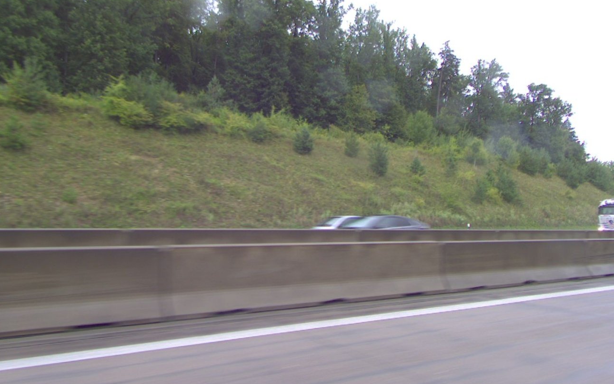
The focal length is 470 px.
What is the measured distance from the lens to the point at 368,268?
8.89 m

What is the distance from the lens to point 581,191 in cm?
1055

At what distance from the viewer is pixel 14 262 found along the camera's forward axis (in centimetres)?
543

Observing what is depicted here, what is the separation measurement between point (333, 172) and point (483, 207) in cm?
1928

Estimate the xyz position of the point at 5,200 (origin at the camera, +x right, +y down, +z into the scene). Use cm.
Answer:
(-1720, 44, 2526)

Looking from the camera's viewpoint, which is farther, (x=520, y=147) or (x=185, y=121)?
(x=520, y=147)

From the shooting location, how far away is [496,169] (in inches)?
2446

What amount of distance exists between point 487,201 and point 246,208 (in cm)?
3407

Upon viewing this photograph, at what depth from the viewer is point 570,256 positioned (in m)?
10.6

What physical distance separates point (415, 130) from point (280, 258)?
55.6m

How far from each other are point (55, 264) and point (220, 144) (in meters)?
35.9

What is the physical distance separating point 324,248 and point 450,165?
56.1 meters

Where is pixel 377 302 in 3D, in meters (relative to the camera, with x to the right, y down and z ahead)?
(1.18, 1.80, 8.01)

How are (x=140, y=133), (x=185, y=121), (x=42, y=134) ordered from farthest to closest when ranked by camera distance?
(x=185, y=121) > (x=140, y=133) > (x=42, y=134)

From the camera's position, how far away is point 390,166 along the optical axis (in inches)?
2133

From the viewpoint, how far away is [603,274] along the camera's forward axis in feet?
33.8

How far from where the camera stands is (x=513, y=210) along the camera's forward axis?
185ft

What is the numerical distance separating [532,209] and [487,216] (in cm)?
1217

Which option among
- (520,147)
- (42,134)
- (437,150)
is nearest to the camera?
(42,134)

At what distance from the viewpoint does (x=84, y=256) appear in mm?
5967

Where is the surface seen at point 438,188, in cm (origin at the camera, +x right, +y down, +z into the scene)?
(1408, -26, 5228)

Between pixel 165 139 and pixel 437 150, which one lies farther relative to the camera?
pixel 437 150

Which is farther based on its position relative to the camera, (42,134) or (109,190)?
(42,134)
